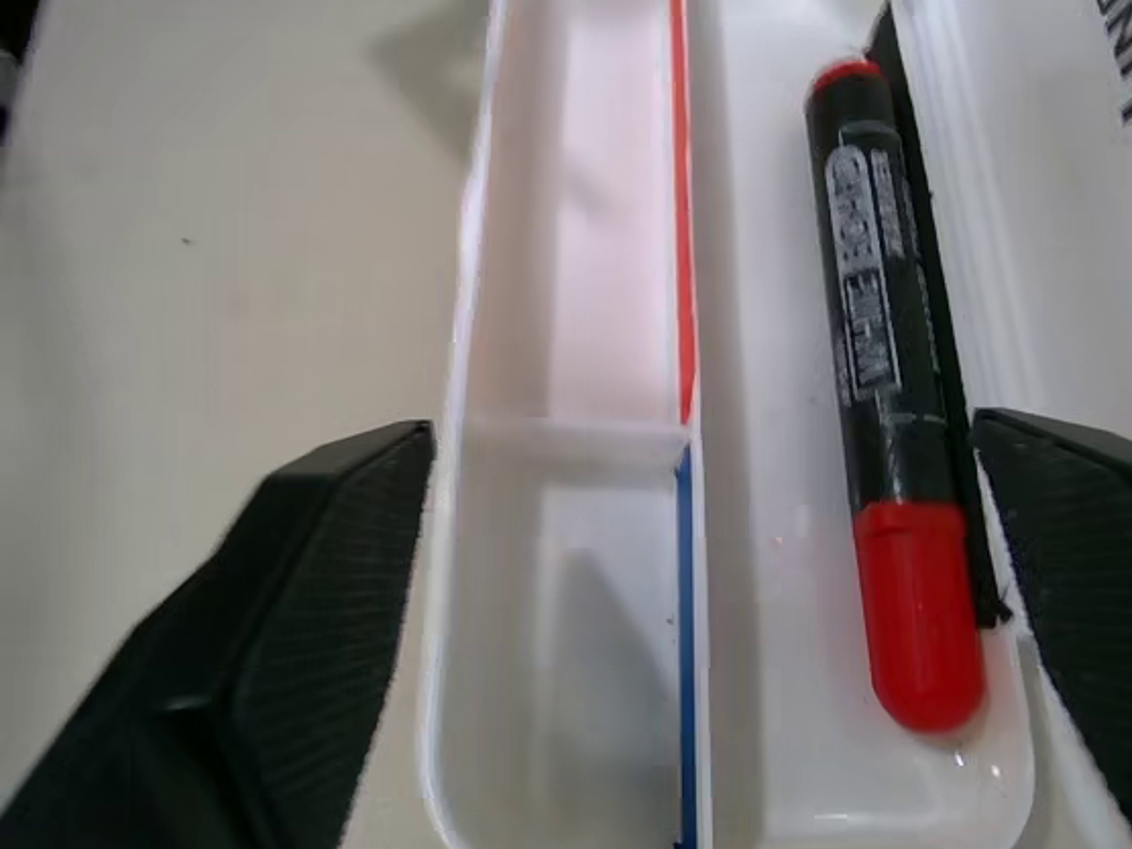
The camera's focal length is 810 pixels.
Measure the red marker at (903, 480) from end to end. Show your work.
Physical size: about 12.2 cm
Opposite edges: (854, 62), (934, 733)
Size in pixels = sqrt((934 - 854)^2 + (733 - 62)^2) = 676 px
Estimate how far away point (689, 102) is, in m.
0.17
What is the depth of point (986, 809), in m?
0.12
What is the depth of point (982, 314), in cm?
14.2
